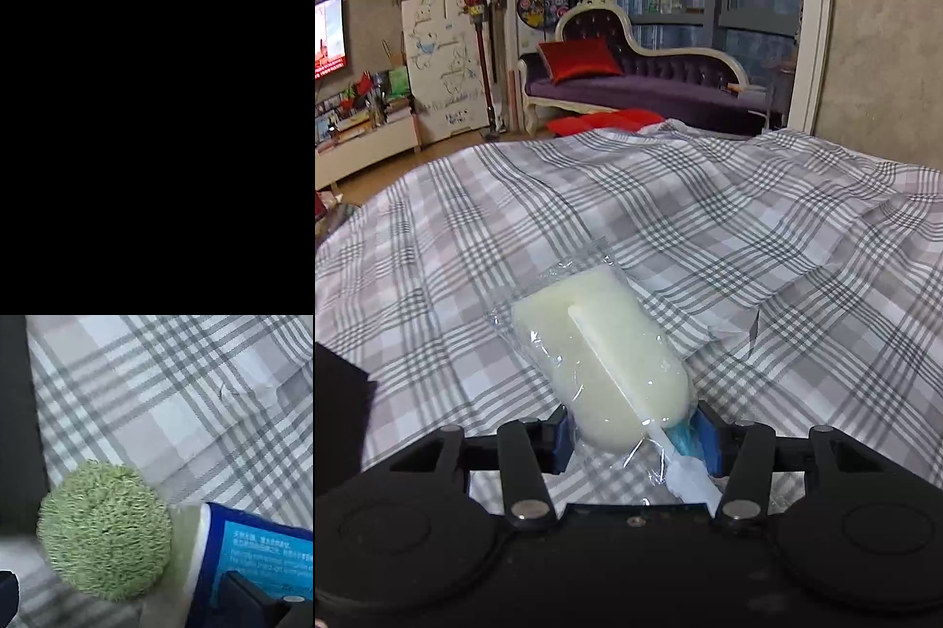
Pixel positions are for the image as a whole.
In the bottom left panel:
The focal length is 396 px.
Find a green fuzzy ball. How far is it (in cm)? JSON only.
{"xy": [103, 530], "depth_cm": 16.1}
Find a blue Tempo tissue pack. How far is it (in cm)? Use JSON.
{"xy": [293, 564], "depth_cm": 16.1}
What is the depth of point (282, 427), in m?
0.243
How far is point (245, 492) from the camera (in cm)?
22.9
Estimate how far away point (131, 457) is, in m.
0.214
